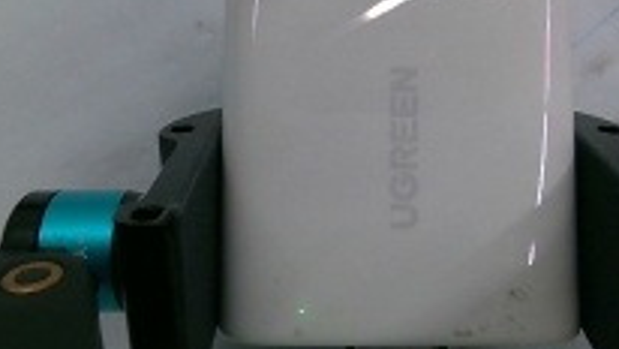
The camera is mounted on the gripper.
Prompt: Estimate the extra distance from the camera to the point at (43, 133) compared with the point at (350, 227). Answer in a sentence.
Response: It's 3.8 cm farther away.

Prompt: Estimate the extra distance from the camera to the point at (58, 28) compared with the point at (277, 136). Answer in a sentence.
Response: It's 3.8 cm farther away.

Prompt: Estimate the extra distance from the camera to the point at (130, 25) compared with the point at (265, 326). Answer in a sentence.
Response: It's 3.6 cm farther away.

Prompt: What's the camera's distance to the charger @ (395, 154)? Tell me briefly.
Response: About 7.3 cm.

Prompt: Checking: how far is the point at (289, 323) from the charger @ (395, 154)? Answer in a sentence.
Response: I get 2.3 cm.

Prompt: Let me know the depth of the point at (289, 323). Answer in a sentence.
Response: The depth is 7.6 cm.

